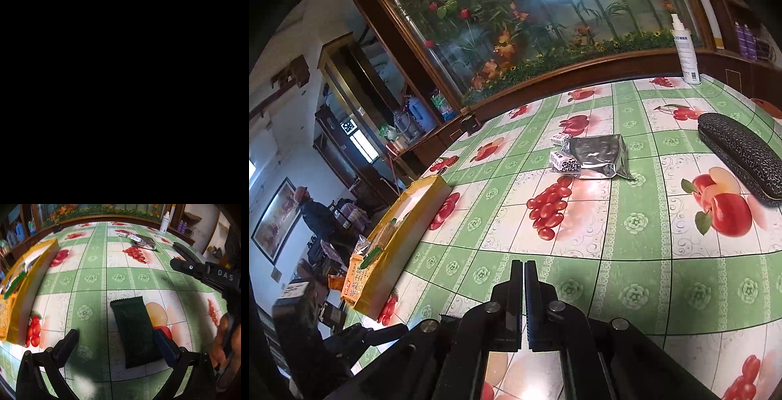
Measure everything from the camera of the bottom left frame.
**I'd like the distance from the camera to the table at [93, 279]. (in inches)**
The table at [93, 279] is at a depth of 6.3 inches.

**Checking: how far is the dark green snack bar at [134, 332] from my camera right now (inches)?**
The dark green snack bar at [134, 332] sits 4.7 inches from the camera.

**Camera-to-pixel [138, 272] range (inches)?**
Looking through the camera, pixel [138, 272] is about 7.0 inches away.

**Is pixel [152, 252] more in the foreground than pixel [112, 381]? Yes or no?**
no

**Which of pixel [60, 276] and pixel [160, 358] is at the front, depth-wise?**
For pixel [60, 276] versus pixel [160, 358], closer to the camera is pixel [160, 358].

